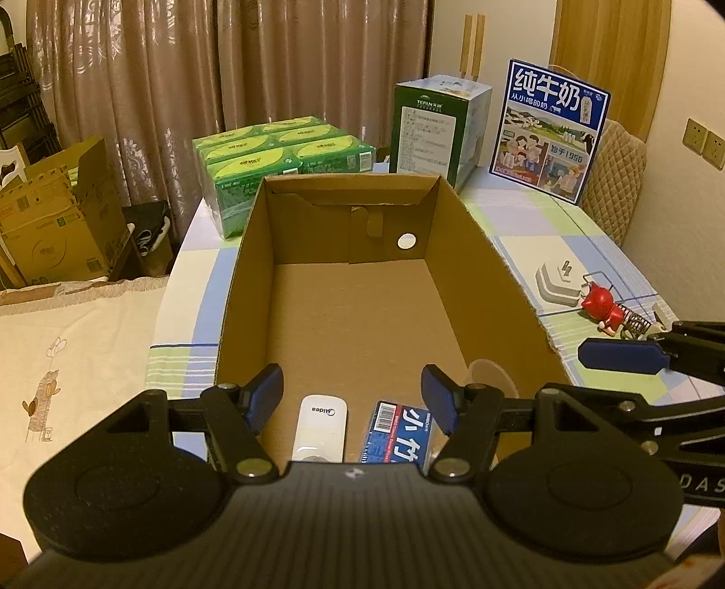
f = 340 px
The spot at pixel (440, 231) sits 15.6 in from the camera.
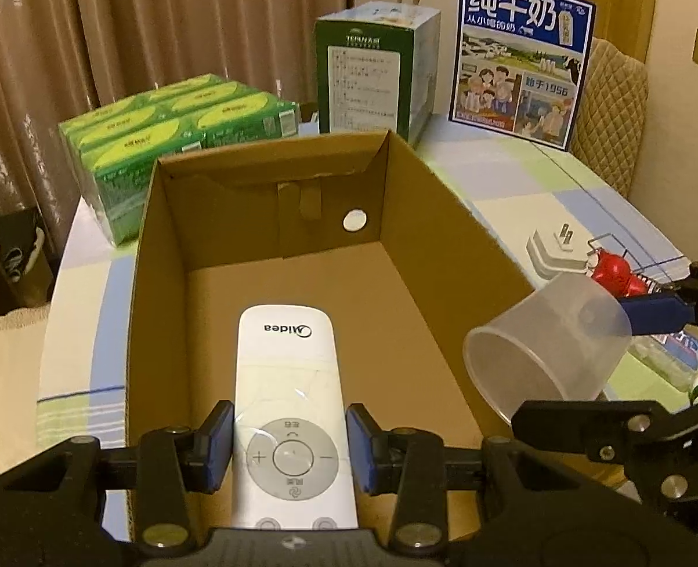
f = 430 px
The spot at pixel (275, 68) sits 52.1 in from the camera.
